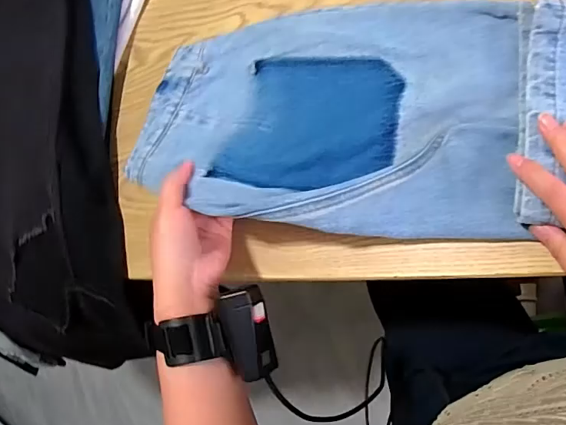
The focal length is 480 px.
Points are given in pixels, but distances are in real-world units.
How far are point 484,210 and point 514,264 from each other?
0.048 m

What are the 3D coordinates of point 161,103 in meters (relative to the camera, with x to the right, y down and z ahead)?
(-0.124, -0.104, 0.448)

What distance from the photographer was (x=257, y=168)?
397 millimetres

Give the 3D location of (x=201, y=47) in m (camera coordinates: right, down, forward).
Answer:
(-0.092, -0.166, 0.464)

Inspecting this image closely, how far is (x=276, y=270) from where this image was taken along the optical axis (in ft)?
1.369

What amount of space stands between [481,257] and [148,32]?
0.481 meters

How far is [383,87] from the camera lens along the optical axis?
1.253ft

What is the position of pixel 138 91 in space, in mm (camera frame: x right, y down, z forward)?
(-183, -144, 549)

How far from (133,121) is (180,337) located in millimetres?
299

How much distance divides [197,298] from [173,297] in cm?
1.9

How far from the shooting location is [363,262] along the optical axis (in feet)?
1.252

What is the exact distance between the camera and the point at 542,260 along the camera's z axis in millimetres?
314

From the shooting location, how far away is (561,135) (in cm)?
27.8

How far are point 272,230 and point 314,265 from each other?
0.052 metres

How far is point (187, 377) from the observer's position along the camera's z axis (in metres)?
0.341

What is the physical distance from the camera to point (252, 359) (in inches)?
13.50

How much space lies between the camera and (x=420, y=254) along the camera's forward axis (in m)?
0.358
